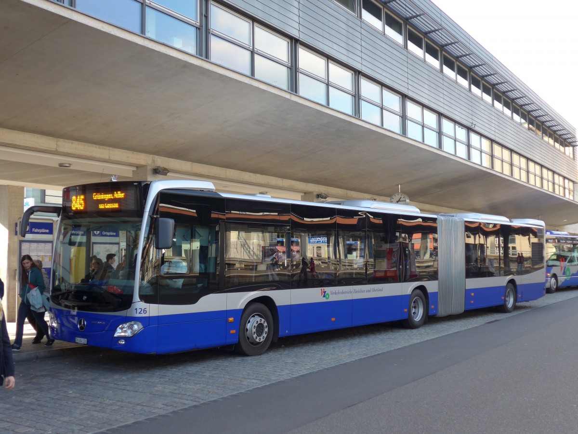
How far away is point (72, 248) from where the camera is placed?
8977mm

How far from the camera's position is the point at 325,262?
11.3m

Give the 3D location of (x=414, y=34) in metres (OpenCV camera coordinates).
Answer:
(5.24, -7.59, 23.56)

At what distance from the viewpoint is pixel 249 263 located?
9.76 metres

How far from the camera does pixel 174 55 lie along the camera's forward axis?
11234 millimetres

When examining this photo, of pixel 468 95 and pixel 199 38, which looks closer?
pixel 199 38

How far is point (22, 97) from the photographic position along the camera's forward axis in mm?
10953

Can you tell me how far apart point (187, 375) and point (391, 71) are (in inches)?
628

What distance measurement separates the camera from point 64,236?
9172 millimetres

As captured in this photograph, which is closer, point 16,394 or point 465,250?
point 16,394

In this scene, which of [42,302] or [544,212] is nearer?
[42,302]

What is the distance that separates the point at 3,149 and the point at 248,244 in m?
6.48

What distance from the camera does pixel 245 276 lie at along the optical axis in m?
9.69

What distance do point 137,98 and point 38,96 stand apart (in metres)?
1.98

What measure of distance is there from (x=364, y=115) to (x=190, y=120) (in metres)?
7.82

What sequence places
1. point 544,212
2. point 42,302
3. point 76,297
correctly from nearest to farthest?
point 76,297
point 42,302
point 544,212

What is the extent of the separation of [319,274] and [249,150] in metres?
6.23

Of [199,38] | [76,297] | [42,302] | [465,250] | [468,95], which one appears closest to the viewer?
[76,297]

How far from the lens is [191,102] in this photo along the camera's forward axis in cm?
1300

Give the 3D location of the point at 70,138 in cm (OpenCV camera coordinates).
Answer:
(-506, -181, 1305)

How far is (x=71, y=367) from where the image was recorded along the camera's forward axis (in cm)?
886

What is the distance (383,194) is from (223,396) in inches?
781

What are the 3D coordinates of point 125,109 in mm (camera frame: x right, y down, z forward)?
(-3596, -2364, 12445)
